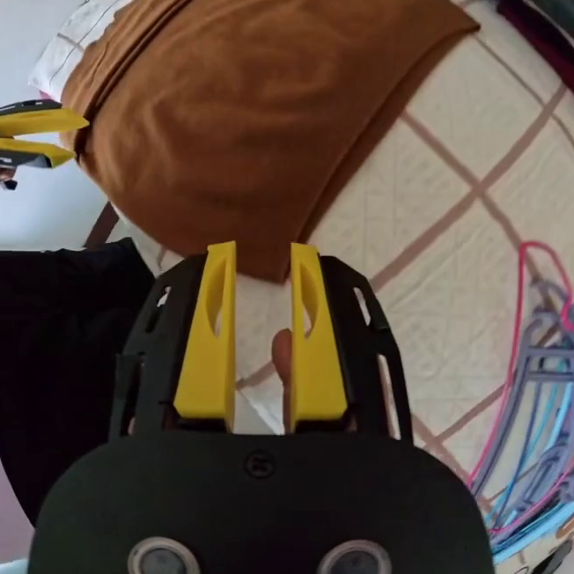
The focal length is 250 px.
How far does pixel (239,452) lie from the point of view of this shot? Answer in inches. Its depth is about 1.8 inches.
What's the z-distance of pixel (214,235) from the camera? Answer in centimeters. Roughly 26.5 centimeters from the viewpoint.
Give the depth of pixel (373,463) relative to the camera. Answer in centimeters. Pixel (373,463) sits about 4.6 centimeters away.
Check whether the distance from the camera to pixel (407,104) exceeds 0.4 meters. Nope
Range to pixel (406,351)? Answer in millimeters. 239 millimeters.
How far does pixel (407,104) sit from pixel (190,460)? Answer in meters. I get 0.340 meters.
